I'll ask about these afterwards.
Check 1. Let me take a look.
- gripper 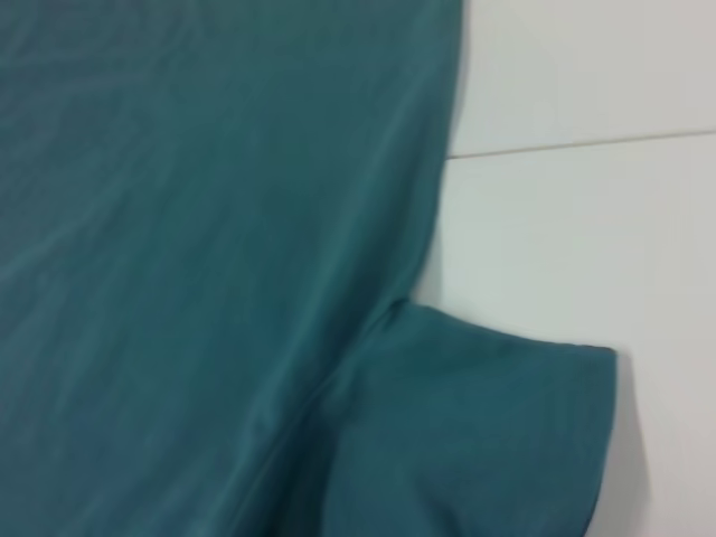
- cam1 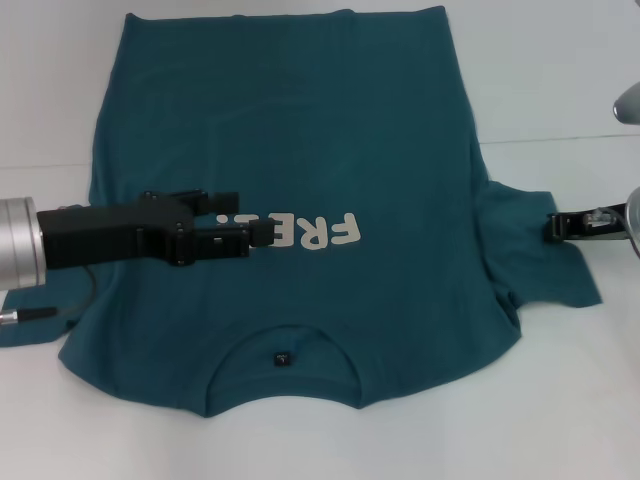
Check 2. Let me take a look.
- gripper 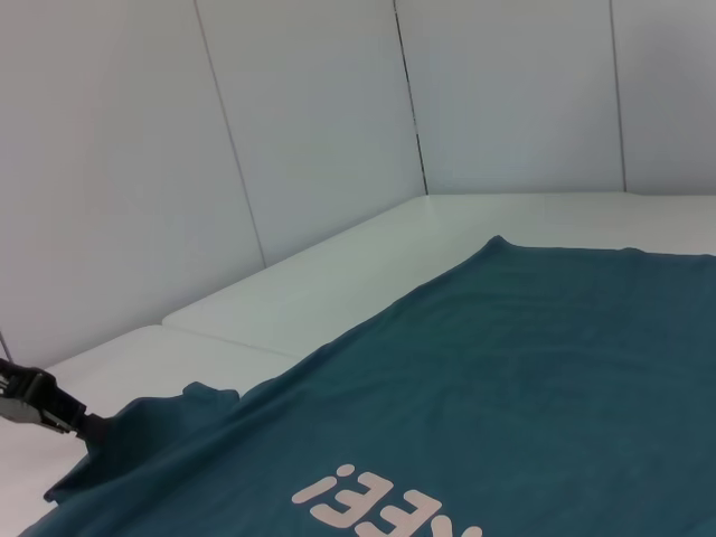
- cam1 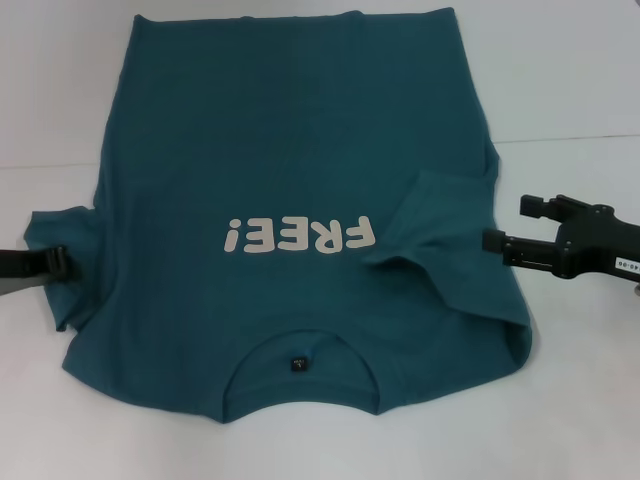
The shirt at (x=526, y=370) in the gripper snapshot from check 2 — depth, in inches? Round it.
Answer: 23 in
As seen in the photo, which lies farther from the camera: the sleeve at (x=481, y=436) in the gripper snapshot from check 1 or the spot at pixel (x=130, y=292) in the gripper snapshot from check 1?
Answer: the spot at pixel (x=130, y=292) in the gripper snapshot from check 1
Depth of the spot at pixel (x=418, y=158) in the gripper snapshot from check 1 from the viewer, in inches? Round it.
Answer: 12 in
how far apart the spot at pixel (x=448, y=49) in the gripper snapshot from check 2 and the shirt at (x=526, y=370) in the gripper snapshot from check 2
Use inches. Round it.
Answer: 28 in
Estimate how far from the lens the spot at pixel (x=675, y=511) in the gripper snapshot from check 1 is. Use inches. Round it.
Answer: 8 in
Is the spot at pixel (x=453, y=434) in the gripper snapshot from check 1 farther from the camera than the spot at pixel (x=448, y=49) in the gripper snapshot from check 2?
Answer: no
